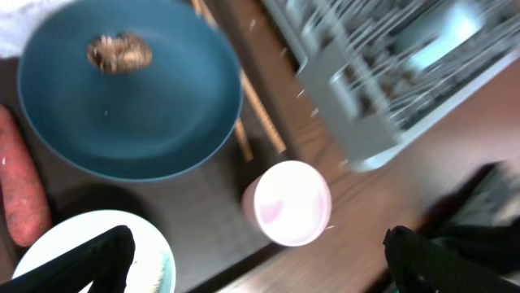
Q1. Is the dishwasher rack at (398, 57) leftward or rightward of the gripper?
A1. right

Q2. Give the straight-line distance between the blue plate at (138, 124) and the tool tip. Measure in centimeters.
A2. approx. 24.5 centimeters

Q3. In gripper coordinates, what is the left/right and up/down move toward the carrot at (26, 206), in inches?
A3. left by 7.9 inches and down by 2.8 inches

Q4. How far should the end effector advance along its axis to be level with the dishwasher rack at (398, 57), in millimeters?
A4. approx. 369 millimeters

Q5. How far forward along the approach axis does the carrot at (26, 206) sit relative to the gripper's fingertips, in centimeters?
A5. approx. 10.8 centimeters

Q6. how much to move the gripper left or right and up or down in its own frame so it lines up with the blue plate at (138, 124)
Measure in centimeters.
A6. left by 13.6 centimeters and down by 3.4 centimeters

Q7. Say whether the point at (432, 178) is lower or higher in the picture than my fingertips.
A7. higher

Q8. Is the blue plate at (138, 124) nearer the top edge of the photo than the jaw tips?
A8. yes

